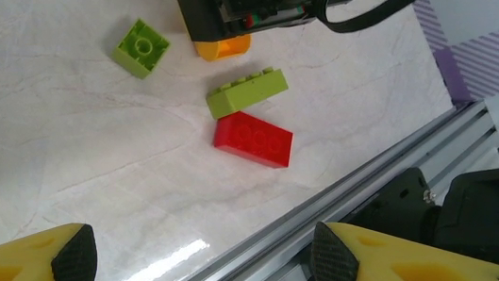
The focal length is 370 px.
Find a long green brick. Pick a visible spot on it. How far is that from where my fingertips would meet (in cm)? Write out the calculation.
Where the fingertips would meet: at (204, 243), depth ≈ 9.3 cm
Long green brick: at (246, 91), depth ≈ 29.8 cm
Ahead = object depth − fingertip depth = 29.8 − 9.3 = 20.5 cm
Right of the fingertips ≈ 3.6 cm
Down from the fingertips ≈ -4.4 cm
Total distance = √(ahead² + right² + down²) = √(20.5² + 3.6² + (-4.4)²) = 21.3 cm
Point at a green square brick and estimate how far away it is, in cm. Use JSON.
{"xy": [141, 47], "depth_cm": 28.1}
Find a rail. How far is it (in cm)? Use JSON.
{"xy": [282, 224], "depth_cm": 32.5}
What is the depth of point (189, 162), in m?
0.295
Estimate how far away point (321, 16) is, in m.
0.225
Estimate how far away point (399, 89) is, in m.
0.448
